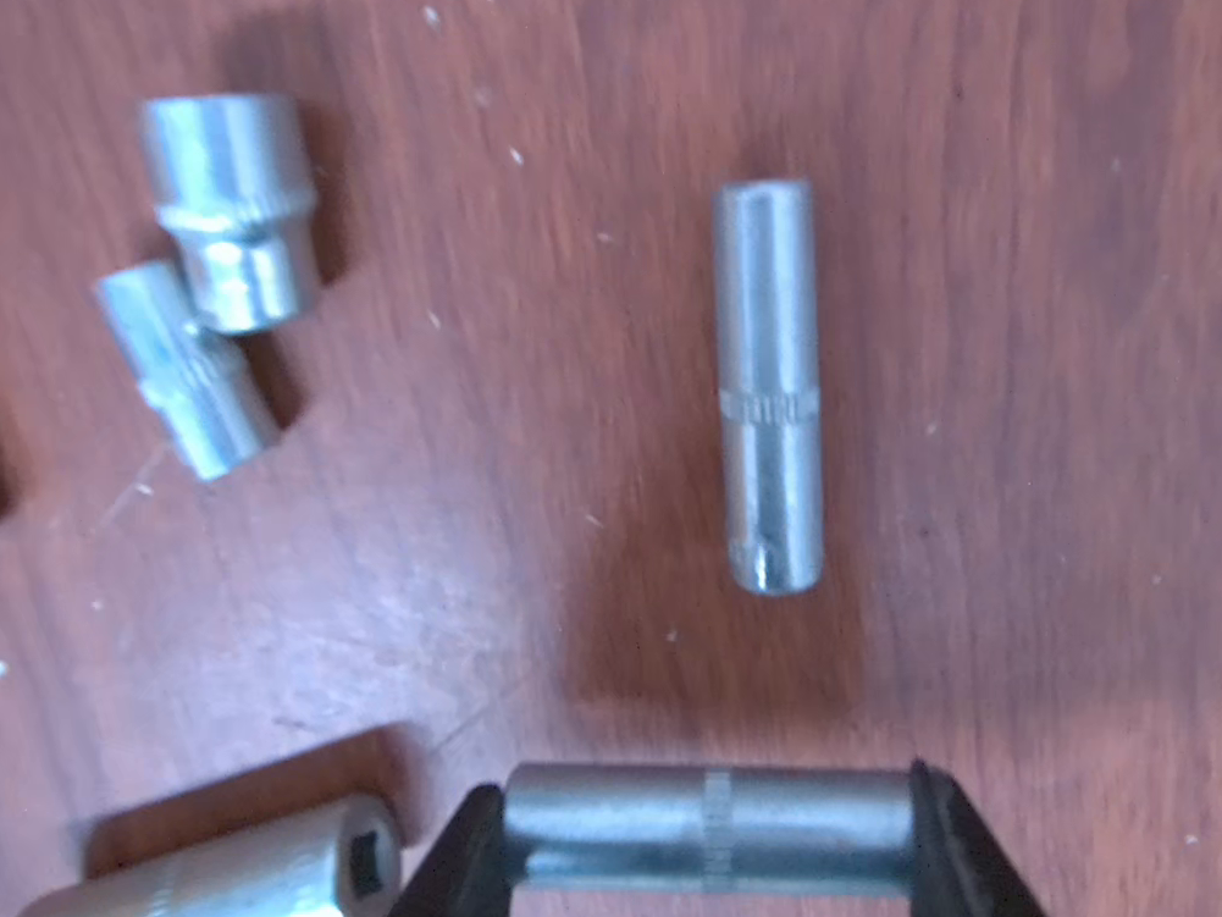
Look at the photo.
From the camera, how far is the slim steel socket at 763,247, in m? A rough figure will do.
Around 0.09 metres.
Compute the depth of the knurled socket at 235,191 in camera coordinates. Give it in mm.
It's roughly 84 millimetres from the lens.
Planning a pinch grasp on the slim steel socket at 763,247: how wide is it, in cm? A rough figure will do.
The slim steel socket at 763,247: about 1 centimetre.
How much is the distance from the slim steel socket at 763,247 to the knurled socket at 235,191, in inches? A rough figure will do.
Close to 2 inches.
